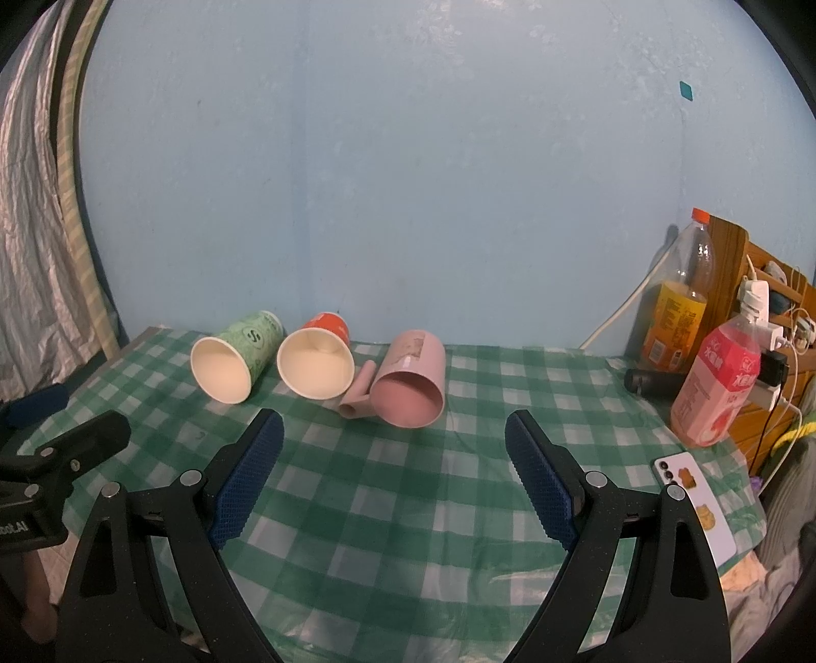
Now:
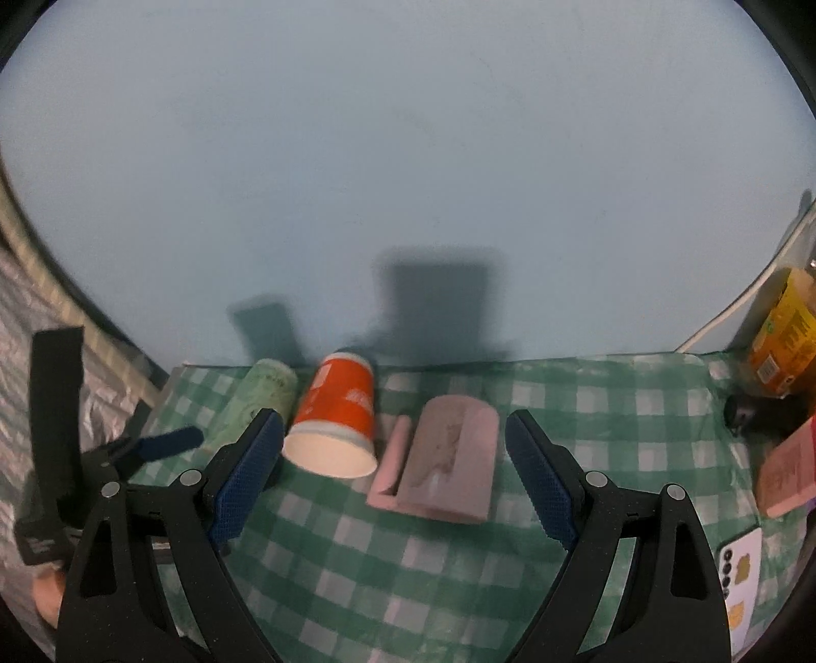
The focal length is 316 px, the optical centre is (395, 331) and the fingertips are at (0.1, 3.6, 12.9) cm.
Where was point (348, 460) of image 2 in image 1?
[323, 376]
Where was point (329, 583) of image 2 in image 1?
[293, 478]
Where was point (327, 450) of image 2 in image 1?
[305, 368]
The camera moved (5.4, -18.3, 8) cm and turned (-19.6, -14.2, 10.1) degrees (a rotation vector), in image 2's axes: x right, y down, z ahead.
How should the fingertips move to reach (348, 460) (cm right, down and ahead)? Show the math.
In image 1: (323, 376)
Lens distortion: small
Corrected for the turn = (323, 376) rotated by (19.6, 14.2, -10.1) degrees = (402, 272)
Parallax in y = 272 − 460 = -188 px
Pixels from centre = 272 − 331 = -59 px
Depth = (focal length × move down − pixels from centre × move ahead) / parallax = (316 × (-18.3) − (-59) × 8) / (-188) = (-5782.8 − (-472)) / (-188) = -5310.8 / (-188) = 28.2 cm
Right of the camera ≈ -4.5 cm
Down from the camera ≈ 12.4 cm
Offset = (right, down, depth) − fingertips = (-4.5, 12.4, 28.2) − (0.1, 3.6, 12.9) = (-4.6, 8.8, 15.3) cm
Would closing now pinch that exact spot? no
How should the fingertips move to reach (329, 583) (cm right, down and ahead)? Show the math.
In image 1: (293, 478)
Lens distortion: too large to triangulate
Estimated depth ≈ 21.3 cm
Right of the camera ≈ -6.0 cm
Down from the camera ≈ 22.9 cm
Offset = (right, down, depth) − fingertips = (-6.0, 22.9, 21.3) − (0.1, 3.6, 12.9) = (-6.1, 19.3, 8.4) cm
Would closing now pinch that exact spot? no
